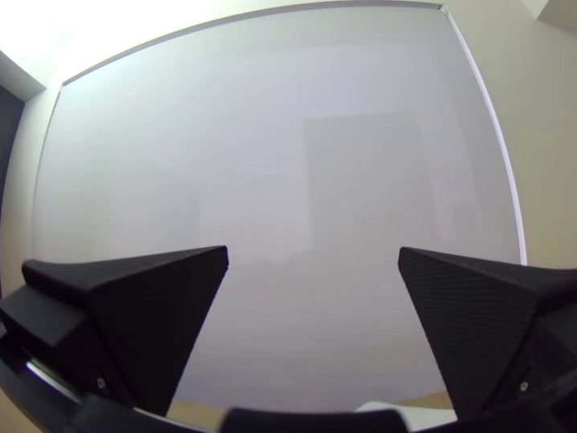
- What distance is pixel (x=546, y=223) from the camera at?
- The depth is 56.5 cm.
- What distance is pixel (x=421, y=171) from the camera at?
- The depth is 65.2 cm.
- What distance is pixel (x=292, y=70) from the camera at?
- The depth is 75.0 cm.
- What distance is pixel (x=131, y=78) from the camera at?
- The depth is 87.0 cm.
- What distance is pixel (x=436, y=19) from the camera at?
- The depth is 71.1 cm.
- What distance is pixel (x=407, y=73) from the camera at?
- The depth is 69.5 cm.
